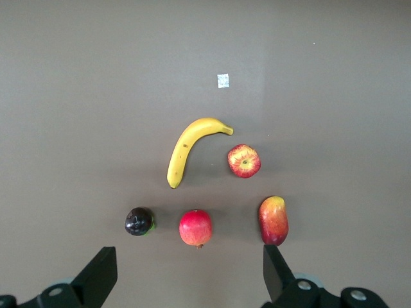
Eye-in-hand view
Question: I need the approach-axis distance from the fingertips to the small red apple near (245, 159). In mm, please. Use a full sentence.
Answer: The along-axis distance from the fingertips to the small red apple near (245, 159) works out to 362 mm.

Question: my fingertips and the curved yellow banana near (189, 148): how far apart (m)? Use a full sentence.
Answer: Right now, the curved yellow banana near (189, 148) is 0.388 m from the gripper tips.

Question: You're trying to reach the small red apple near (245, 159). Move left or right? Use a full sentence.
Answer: Measured against the claw, the small red apple near (245, 159) lies right.

